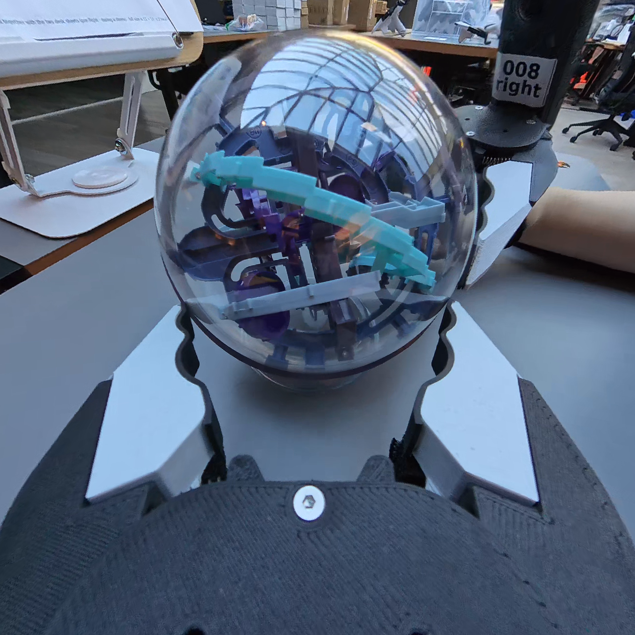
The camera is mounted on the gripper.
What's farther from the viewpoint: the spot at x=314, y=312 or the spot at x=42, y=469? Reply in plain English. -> Comparing how far the spot at x=314, y=312 and the spot at x=42, y=469 are from the camera, the farther is the spot at x=314, y=312.
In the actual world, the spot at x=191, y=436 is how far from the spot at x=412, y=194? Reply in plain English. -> As the crow flies, the spot at x=191, y=436 to the spot at x=412, y=194 is 10.2 cm.
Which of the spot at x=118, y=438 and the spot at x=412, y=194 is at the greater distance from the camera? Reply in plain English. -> Of the two, the spot at x=118, y=438 and the spot at x=412, y=194, the farther is the spot at x=412, y=194.
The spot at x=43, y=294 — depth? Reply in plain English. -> Along the camera's viewing axis, the spot at x=43, y=294 is 23.1 cm out.
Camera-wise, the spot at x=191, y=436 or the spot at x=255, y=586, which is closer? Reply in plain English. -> Of the spot at x=191, y=436 and the spot at x=255, y=586, the camera is closer to the spot at x=255, y=586.
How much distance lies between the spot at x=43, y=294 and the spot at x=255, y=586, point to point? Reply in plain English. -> Measured point to point, the spot at x=43, y=294 and the spot at x=255, y=586 are 30.4 cm apart.
